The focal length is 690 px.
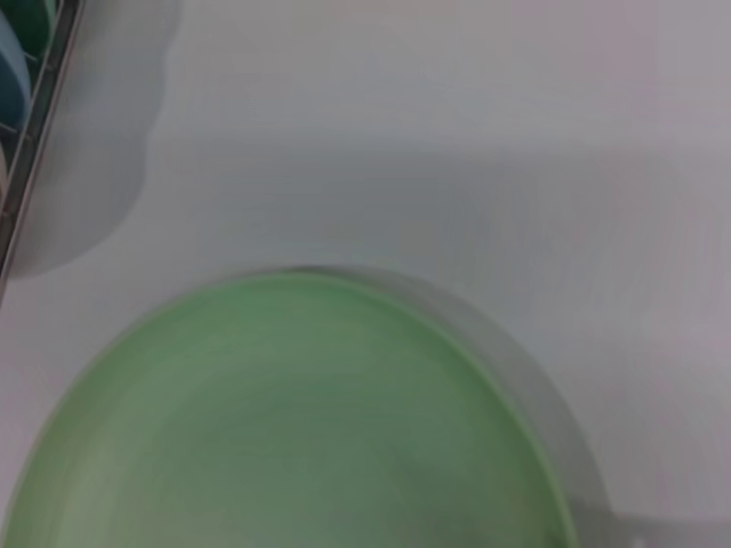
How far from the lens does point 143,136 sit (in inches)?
12.21

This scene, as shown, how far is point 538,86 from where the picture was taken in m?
0.263

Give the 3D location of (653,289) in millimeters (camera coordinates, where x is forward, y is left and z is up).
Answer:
(238, -96, -5)

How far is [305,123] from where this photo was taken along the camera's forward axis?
0.944 ft

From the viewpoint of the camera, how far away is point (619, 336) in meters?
0.238

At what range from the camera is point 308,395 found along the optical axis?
0.835 feet

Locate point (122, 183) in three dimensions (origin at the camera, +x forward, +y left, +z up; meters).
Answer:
(0.308, 0.111, 0.041)

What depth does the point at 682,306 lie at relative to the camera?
0.769ft

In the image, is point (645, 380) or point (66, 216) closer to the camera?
point (645, 380)

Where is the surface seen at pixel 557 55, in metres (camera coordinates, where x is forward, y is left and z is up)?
(0.263, -0.070, 0.083)

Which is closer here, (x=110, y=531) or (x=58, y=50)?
(x=110, y=531)

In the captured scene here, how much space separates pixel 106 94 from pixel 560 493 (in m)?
0.257

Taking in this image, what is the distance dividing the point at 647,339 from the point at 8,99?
26.0 cm

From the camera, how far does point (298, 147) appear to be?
11.27 inches

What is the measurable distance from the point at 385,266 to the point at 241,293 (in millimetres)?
56

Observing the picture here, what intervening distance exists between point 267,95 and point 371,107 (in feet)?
0.156

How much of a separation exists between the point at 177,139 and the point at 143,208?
3.4 cm

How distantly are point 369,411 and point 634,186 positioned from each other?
12.3cm

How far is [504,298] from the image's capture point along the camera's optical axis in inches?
9.88

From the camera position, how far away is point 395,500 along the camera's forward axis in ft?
0.796

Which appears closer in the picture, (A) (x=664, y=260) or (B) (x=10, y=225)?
(A) (x=664, y=260)
